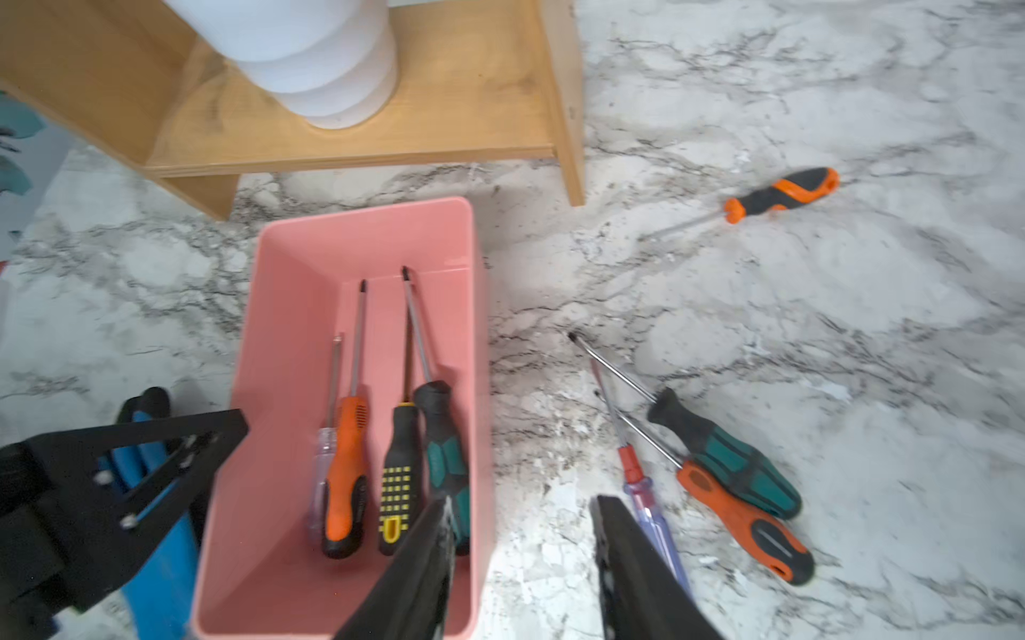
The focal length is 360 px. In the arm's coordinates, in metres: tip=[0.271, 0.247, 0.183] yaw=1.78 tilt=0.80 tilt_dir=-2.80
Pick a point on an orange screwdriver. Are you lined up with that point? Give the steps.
Orange screwdriver: at (743, 521)
Spot straight below the gripper: (547, 478)
Offset right in the picture ≈ 0.120 m
Offset up in the picture ≈ -0.019 m
Picture right, in the arm's axes = (cos(yaw), sin(yaw)) = (cos(1.78), sin(1.78)) = (-0.208, 0.978)
Picture up, in the arm's axes = (-sin(yaw), cos(yaw)) = (-0.978, -0.208)
Move = offset right * picture right + offset up * picture up = 0.120 * (-0.208, 0.978) + (-0.019) * (-0.978, -0.208) = (-0.006, 0.121) m
Target = tip + move = (0.271, 0.247) + (-0.006, 0.121) = (0.265, 0.368) m
Length of the move = sqrt((-0.006)^2 + 0.121^2) = 0.121 m
Lined up (within 0.02 m)? 0.121 >= 0.02, so no
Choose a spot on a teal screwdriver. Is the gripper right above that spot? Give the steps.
Teal screwdriver: at (726, 452)
Spot straight below the gripper: (547, 478)
Offset right in the picture ≈ 0.114 m
Offset up in the picture ≈ 0.018 m
Picture right, in the arm's axes = (cos(yaw), sin(yaw)) = (cos(1.78), sin(1.78)) = (-0.208, 0.978)
Picture up, in the arm's axes = (-sin(yaw), cos(yaw)) = (-0.978, -0.208)
Move = offset right * picture right + offset up * picture up = 0.114 * (-0.208, 0.978) + 0.018 * (-0.978, -0.208) = (-0.041, 0.108) m
Target = tip + move = (0.271, 0.247) + (-0.041, 0.108) = (0.230, 0.355) m
Length of the move = sqrt((-0.041)^2 + 0.108^2) = 0.116 m
Lined up (within 0.02 m)? 0.116 >= 0.02, so no
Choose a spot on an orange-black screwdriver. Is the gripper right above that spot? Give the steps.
Orange-black screwdriver: at (781, 197)
Spot straight below the gripper: (547, 478)
Offset right in the picture ≈ 0.185 m
Offset up in the picture ≈ 0.193 m
Picture right, in the arm's axes = (cos(yaw), sin(yaw)) = (cos(1.78), sin(1.78)) = (-0.208, 0.978)
Picture up, in the arm's axes = (-sin(yaw), cos(yaw)) = (-0.978, -0.208)
Move = offset right * picture right + offset up * picture up = 0.185 * (-0.208, 0.978) + 0.193 * (-0.978, -0.208) = (-0.227, 0.141) m
Target = tip + move = (0.271, 0.247) + (-0.227, 0.141) = (0.044, 0.388) m
Length of the move = sqrt((-0.227)^2 + 0.141^2) = 0.267 m
Lined up (within 0.02 m)? 0.267 >= 0.02, so no
